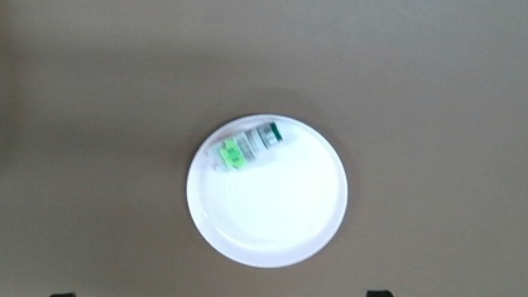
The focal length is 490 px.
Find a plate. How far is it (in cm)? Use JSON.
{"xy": [272, 212], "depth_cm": 58.3}
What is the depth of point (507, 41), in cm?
53.1
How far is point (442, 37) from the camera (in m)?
0.534
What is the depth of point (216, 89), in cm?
55.7
